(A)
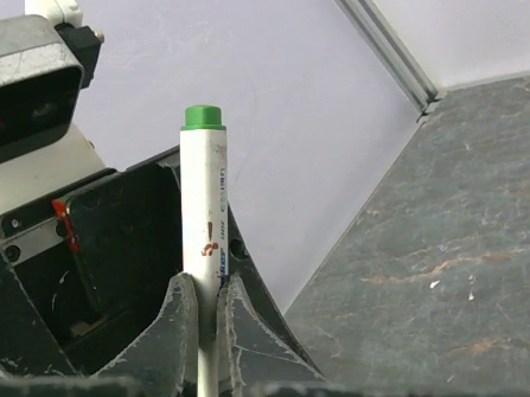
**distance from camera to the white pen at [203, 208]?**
roughly 13.3 centimeters

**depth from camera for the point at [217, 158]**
roughly 13.4 centimeters

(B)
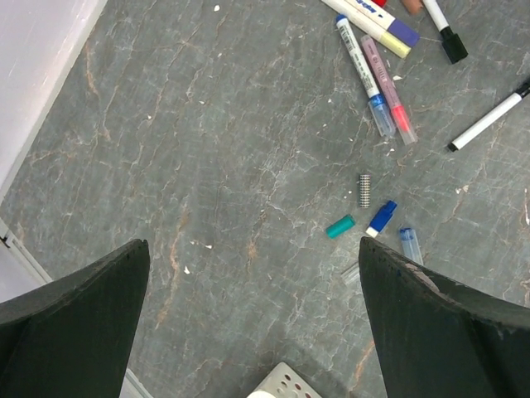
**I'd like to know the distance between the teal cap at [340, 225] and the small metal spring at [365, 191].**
roughly 4.4 centimeters

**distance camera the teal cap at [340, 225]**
roughly 38.4 centimeters

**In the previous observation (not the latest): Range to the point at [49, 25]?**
roughly 15.6 centimeters

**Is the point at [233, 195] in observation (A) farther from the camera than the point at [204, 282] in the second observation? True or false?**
true

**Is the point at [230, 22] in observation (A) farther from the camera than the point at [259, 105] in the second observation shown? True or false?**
true

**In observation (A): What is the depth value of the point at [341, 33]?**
roughly 79.5 centimeters

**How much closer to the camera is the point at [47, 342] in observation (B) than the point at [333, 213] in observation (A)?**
71.7 centimeters

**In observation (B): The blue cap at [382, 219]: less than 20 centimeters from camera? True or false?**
false

